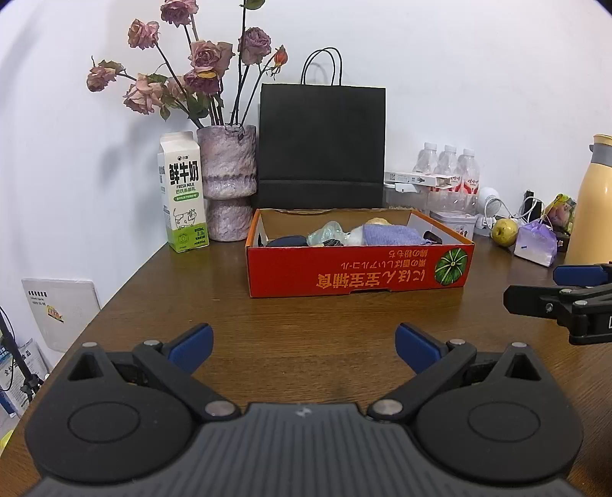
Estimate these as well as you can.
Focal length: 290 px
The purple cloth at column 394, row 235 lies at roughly 44.1cm from the camera.
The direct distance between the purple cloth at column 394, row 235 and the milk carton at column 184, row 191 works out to 38.3cm.
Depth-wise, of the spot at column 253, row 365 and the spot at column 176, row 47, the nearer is the spot at column 253, row 365.
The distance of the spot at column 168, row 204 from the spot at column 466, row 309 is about 52.2cm.
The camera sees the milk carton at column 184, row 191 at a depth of 49.3cm.
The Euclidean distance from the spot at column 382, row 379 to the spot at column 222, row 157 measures 46.4cm.
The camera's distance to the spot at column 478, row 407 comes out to 5.2cm.
